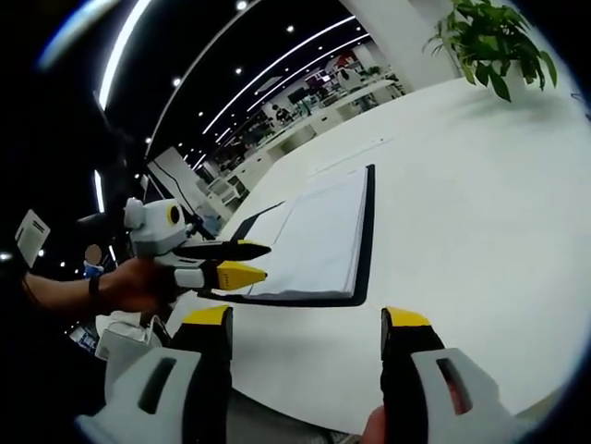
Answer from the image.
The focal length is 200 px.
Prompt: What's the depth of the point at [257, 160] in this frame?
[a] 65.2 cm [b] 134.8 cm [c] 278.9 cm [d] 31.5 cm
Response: [c]

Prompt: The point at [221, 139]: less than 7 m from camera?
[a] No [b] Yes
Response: [b]

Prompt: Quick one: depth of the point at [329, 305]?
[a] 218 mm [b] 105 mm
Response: [a]

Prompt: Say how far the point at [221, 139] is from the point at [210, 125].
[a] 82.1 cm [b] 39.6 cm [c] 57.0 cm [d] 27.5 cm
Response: [c]

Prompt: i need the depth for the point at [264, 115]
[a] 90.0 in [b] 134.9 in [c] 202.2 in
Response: [c]

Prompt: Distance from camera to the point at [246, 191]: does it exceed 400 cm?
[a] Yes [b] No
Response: [b]

